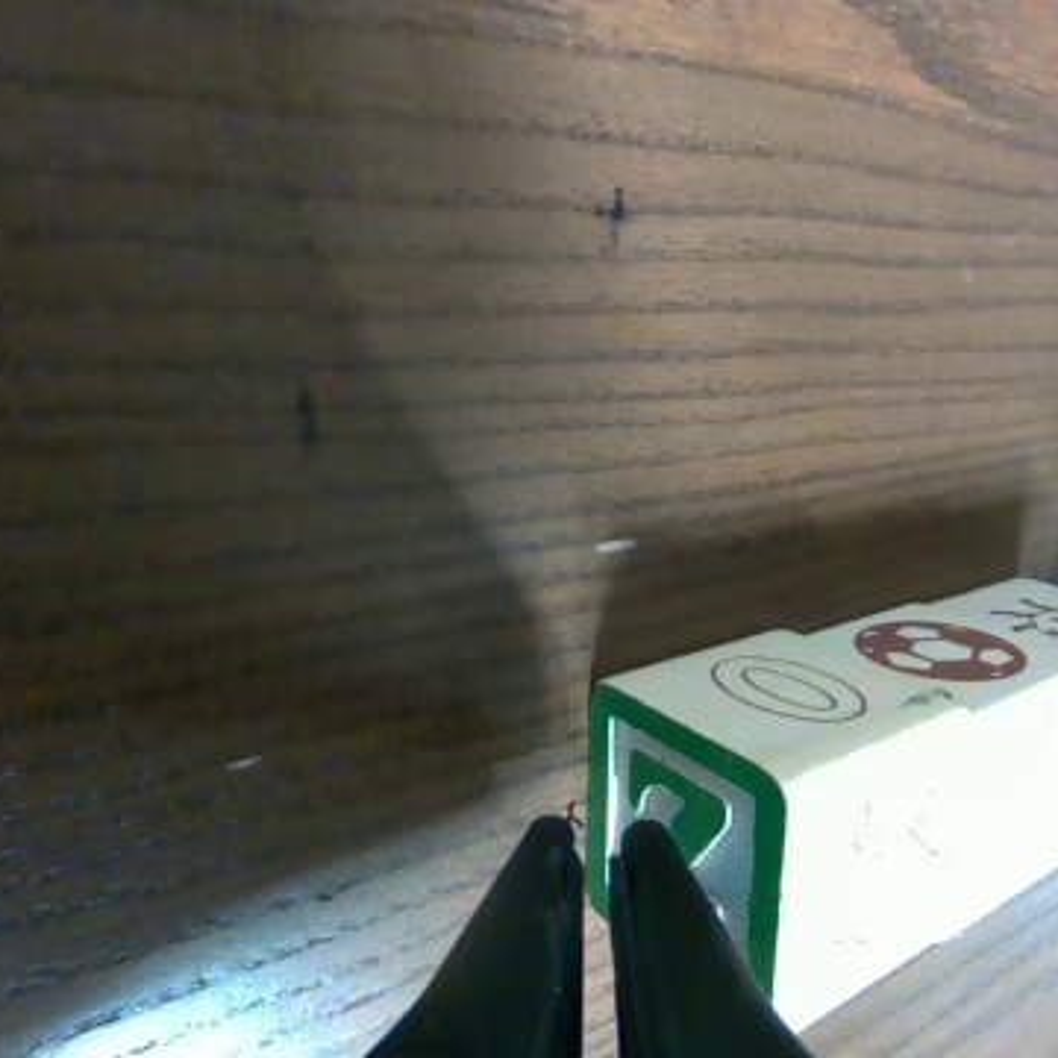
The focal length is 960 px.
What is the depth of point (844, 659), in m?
0.116
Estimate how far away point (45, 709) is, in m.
0.075
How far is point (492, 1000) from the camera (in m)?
0.060
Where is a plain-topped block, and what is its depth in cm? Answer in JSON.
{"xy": [889, 762], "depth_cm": 9.7}
